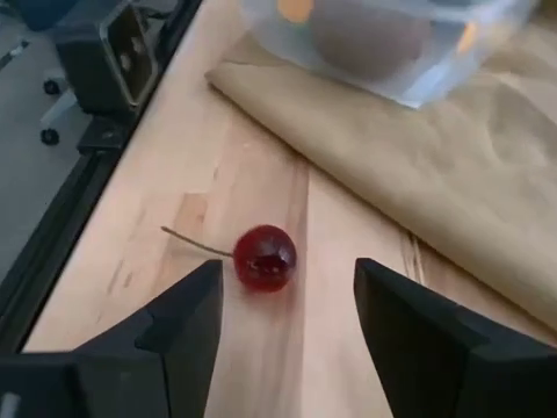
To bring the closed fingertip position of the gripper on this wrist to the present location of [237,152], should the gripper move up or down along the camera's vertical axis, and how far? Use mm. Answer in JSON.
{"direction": "up", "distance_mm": 47}

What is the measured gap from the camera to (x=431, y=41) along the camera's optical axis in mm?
172

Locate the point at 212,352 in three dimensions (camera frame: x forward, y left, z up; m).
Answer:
(0.090, 0.016, -0.035)

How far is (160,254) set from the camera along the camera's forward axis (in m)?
0.149

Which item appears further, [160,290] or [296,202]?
[296,202]

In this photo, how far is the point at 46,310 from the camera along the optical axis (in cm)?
13.3

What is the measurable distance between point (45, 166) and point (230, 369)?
1.523 metres

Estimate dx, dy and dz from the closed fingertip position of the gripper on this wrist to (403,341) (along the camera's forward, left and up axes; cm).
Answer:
(-3.1, -2.1, -0.9)

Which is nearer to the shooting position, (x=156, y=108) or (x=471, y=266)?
(x=471, y=266)

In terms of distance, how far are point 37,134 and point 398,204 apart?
1.732 m

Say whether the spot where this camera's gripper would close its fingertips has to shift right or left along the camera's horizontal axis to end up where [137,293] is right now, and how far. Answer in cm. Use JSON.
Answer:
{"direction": "left", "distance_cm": 5.7}

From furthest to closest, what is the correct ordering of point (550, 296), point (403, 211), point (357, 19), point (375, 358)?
point (357, 19), point (403, 211), point (550, 296), point (375, 358)

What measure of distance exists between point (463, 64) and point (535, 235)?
11.5 centimetres

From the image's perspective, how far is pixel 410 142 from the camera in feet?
0.608

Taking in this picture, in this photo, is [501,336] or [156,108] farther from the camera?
[156,108]

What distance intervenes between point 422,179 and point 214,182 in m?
0.094

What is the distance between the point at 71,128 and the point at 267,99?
1.596 metres

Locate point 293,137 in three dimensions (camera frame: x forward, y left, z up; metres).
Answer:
(0.186, -0.007, 0.035)

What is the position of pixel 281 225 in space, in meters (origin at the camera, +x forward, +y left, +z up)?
(0.159, -0.001, -0.007)

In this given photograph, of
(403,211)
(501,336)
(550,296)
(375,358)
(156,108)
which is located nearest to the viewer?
(501,336)

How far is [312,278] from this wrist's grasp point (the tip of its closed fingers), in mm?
34

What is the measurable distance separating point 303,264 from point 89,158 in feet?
0.396

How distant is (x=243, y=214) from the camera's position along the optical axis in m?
0.163

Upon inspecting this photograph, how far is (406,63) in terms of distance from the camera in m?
0.188

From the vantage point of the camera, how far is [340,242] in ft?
0.503

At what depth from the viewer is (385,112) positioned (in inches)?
7.91

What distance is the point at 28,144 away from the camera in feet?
4.773
